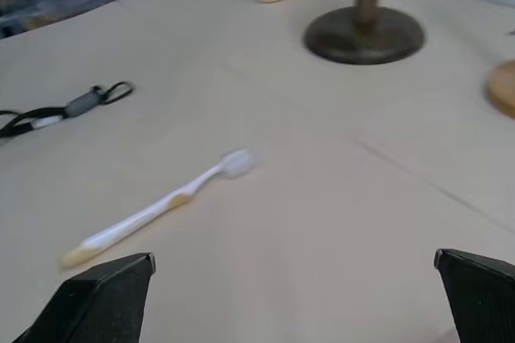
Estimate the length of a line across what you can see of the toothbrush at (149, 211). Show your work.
Actual size ≈ 18.1 cm
Opposite edges: (60, 261), (252, 154)
Size in the image = √((252 - 60)² + (261 - 154)²) = 220 px
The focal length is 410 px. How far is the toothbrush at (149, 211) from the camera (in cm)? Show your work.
Depth = focal length × actual size / size in the image = 410 × 18.1 / 220 = 33.7 cm
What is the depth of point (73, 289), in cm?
7.3
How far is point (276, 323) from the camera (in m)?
0.26
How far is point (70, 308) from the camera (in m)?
0.07
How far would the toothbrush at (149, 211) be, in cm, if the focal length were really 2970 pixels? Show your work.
Depth = focal length × actual size / size in the image = 2970 × 18.1 / 220 = 244.4 cm
